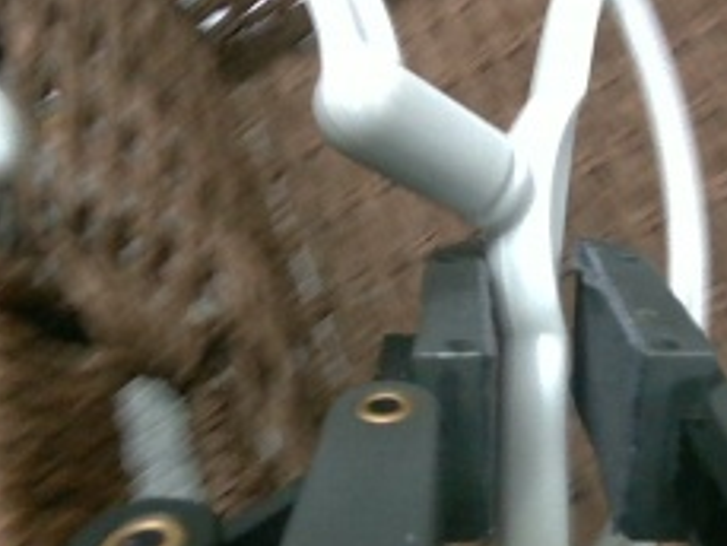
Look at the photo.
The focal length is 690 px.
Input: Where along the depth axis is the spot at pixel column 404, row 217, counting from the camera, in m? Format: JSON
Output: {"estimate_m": 0.215}
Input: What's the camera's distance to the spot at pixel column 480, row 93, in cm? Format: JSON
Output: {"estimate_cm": 21.8}
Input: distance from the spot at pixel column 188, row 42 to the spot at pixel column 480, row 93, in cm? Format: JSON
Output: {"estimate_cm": 9.6}
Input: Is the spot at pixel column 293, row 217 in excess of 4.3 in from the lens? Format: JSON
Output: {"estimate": true}
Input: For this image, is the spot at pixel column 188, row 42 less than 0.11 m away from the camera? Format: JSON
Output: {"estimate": false}
